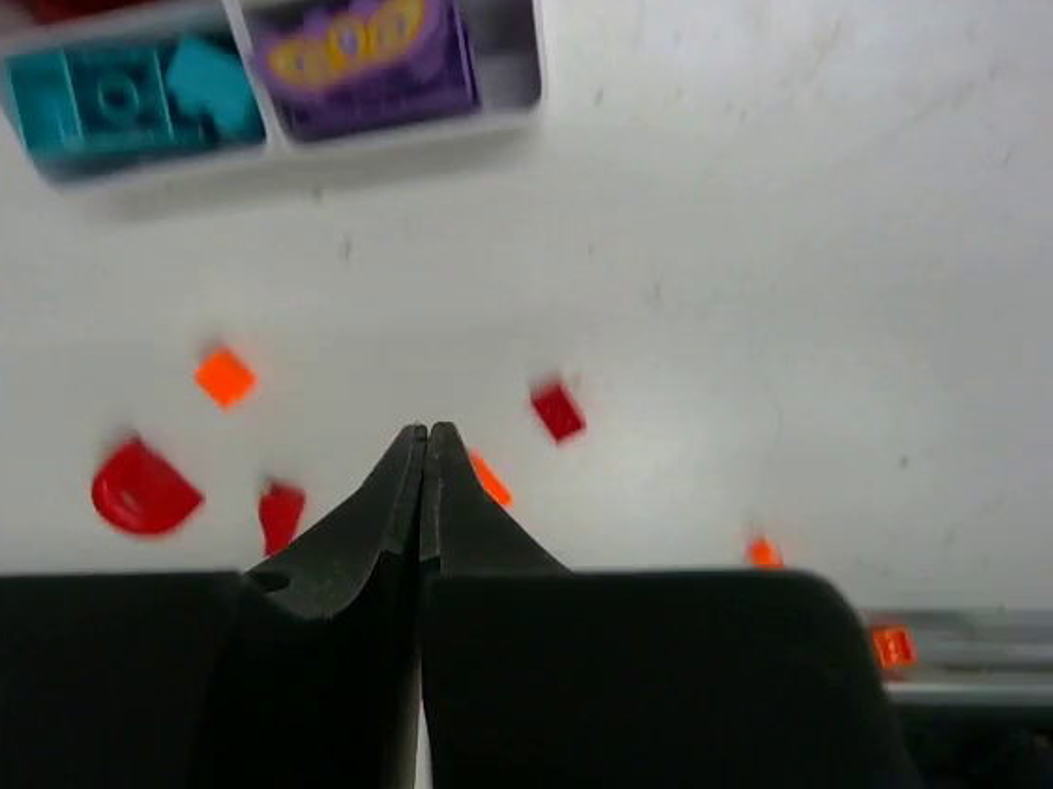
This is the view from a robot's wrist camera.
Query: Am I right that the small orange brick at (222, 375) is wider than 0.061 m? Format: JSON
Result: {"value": false}
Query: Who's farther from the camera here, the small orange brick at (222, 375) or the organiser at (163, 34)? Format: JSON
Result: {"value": "small orange brick"}
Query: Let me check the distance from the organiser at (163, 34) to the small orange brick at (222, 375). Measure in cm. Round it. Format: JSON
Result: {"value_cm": 15}
